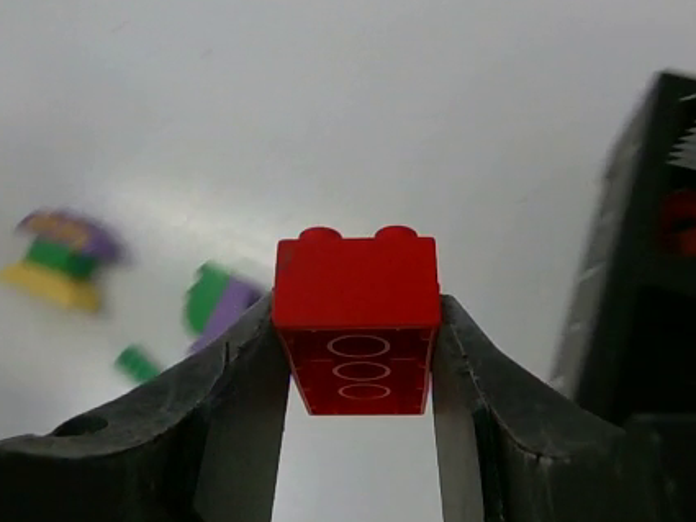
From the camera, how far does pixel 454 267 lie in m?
0.427

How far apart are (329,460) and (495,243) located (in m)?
0.179

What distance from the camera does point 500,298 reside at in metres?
0.418

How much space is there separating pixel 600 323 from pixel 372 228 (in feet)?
0.638

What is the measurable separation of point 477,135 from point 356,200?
96 millimetres

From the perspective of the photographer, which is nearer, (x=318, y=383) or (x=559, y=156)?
(x=318, y=383)

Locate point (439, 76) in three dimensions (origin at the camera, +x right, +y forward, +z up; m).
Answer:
(0.066, 0.450, 0.132)

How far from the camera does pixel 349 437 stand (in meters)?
0.425

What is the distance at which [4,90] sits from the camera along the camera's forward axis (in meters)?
0.524

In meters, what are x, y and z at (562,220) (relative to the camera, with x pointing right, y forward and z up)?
(0.142, 0.417, 0.027)

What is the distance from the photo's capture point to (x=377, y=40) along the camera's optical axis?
1.524 ft

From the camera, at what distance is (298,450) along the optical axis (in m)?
0.430

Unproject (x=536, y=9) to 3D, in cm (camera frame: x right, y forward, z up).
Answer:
(13.5, 44.3, 18.0)

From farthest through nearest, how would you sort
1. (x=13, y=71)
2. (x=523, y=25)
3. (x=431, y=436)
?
(x=13, y=71) > (x=523, y=25) > (x=431, y=436)

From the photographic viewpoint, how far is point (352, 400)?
16.4cm

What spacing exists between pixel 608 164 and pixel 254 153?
24.8 centimetres

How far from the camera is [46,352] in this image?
0.480 metres

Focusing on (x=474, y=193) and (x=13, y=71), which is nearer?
(x=474, y=193)

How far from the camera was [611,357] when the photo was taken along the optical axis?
10.91 inches

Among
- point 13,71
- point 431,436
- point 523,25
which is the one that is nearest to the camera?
point 431,436

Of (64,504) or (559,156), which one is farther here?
(559,156)

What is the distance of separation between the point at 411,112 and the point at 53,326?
30.3 centimetres
